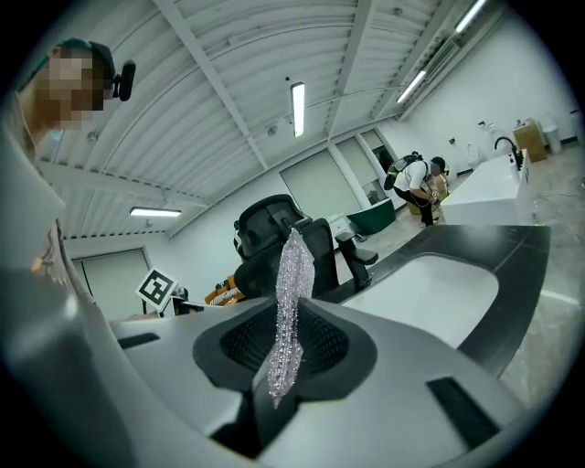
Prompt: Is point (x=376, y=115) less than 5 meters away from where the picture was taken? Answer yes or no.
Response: Yes.

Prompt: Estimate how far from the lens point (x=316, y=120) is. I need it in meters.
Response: 2.63 meters.

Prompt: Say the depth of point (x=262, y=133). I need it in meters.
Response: 2.26 meters.

